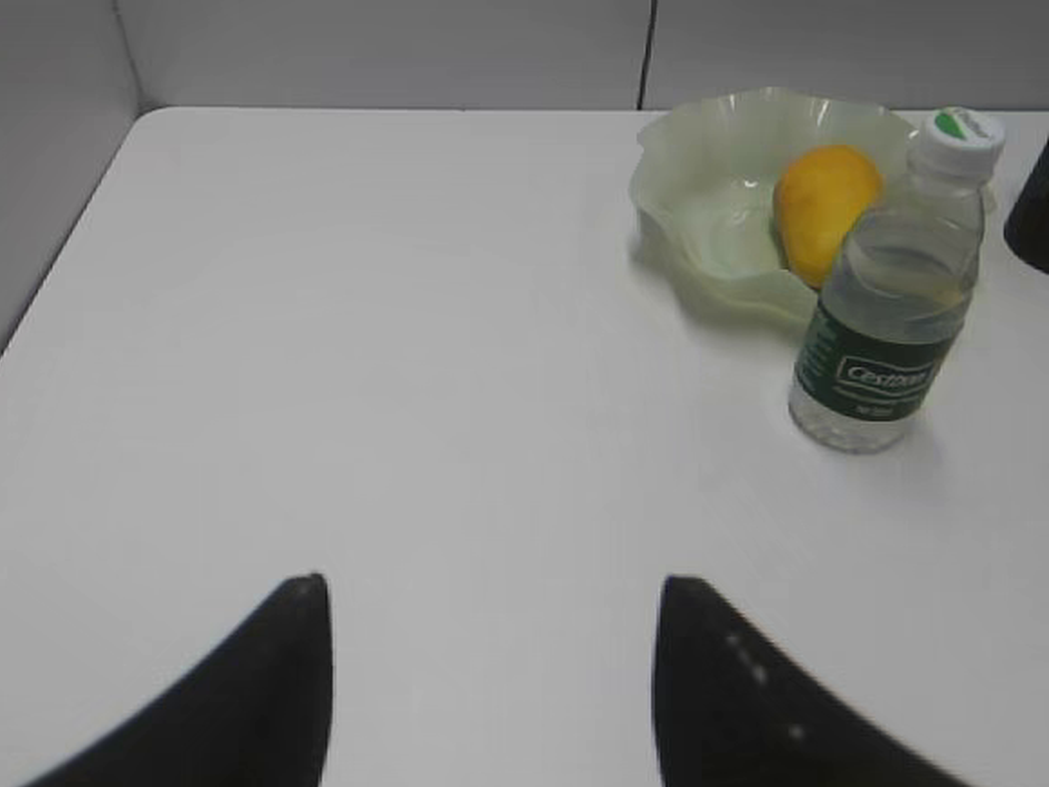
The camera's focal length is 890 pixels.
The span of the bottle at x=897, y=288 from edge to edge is 6 centimeters.
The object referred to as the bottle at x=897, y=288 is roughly 17 centimeters long.
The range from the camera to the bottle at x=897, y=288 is 39 centimeters.
